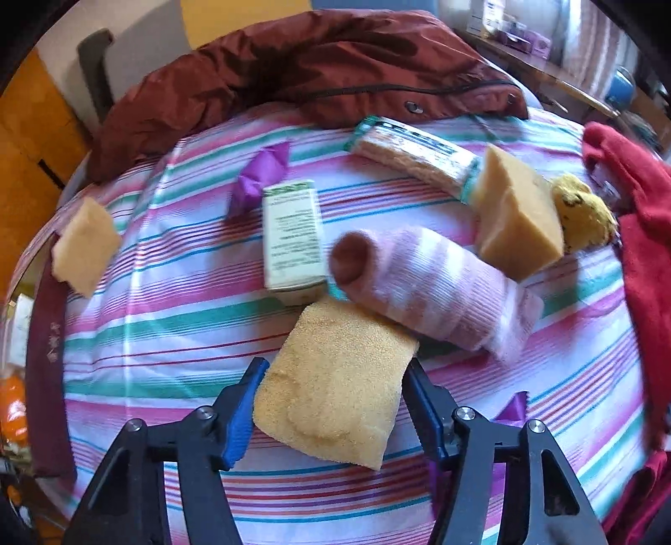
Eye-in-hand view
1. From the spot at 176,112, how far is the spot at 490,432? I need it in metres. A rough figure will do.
My estimate is 0.36 meters.
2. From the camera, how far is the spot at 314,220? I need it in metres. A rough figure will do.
I'd estimate 0.13 meters.
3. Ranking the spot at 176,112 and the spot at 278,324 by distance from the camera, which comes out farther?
The spot at 176,112.
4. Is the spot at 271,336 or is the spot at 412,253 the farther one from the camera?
The spot at 271,336 sits farther back.
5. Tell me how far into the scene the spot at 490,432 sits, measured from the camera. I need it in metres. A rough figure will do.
It's roughly 0.06 meters from the lens.
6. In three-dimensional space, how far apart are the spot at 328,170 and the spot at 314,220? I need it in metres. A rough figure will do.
Straight line: 0.08 meters.
